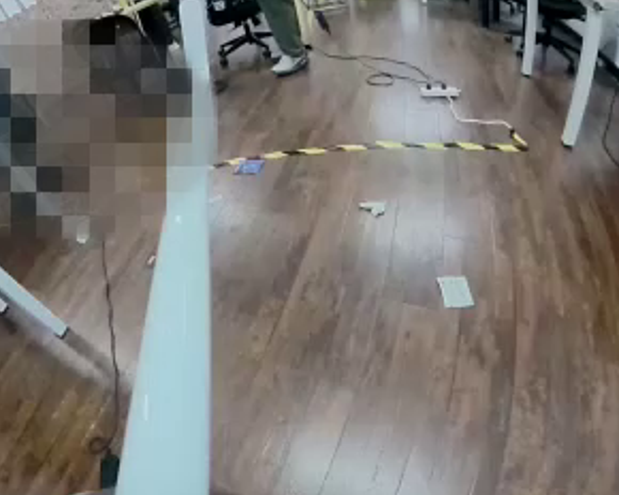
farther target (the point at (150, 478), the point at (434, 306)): point at (434, 306)
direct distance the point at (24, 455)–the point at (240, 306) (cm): 89
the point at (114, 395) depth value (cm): 77
